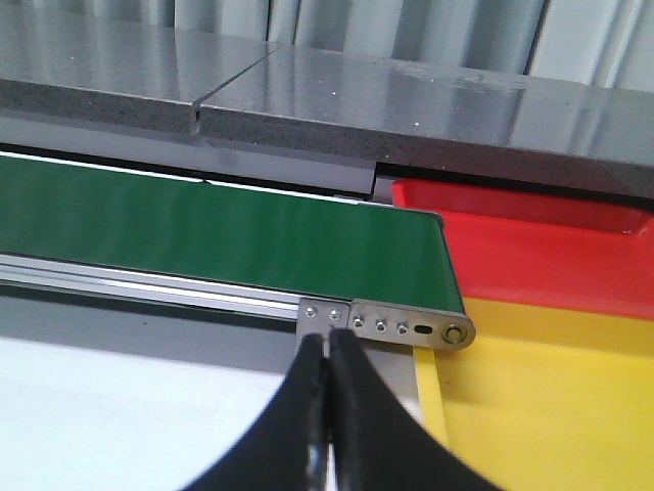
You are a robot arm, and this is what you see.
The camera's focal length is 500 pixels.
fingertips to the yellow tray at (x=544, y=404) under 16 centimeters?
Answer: No
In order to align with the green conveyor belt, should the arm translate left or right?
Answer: left
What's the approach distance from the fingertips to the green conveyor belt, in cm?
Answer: 26.6
